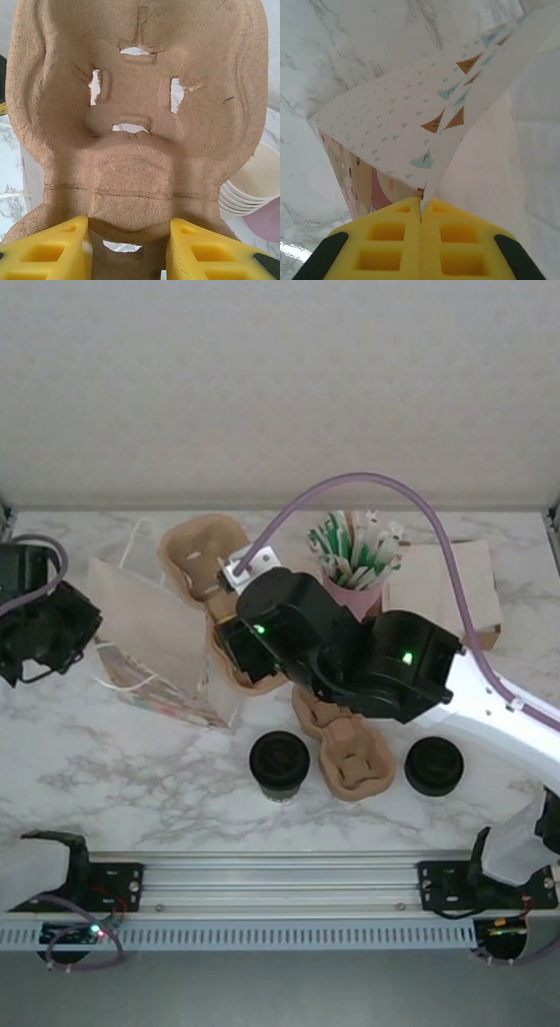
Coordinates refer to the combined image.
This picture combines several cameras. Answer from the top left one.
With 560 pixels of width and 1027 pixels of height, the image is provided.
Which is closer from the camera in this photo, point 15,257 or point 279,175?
point 15,257

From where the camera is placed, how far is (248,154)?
0.093m

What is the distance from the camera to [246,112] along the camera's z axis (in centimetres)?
9.5

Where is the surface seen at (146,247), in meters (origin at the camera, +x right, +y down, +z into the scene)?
(0.002, 0.044, 0.093)

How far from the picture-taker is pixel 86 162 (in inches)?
3.64

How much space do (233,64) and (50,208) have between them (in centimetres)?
9.4

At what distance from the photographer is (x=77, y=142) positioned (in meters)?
0.101

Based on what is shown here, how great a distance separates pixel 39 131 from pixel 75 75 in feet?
0.113

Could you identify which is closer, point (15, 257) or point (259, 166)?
point (15, 257)

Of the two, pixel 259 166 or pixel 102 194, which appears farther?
pixel 259 166

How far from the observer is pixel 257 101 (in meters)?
0.094

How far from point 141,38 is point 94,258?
10.6cm

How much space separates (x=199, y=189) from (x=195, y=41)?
70 mm

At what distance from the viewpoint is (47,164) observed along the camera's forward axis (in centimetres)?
8.7

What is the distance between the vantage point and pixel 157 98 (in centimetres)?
12.9

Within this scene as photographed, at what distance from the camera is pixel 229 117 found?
0.320ft

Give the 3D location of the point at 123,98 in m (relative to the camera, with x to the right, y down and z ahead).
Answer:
(-0.009, -0.023, 0.125)
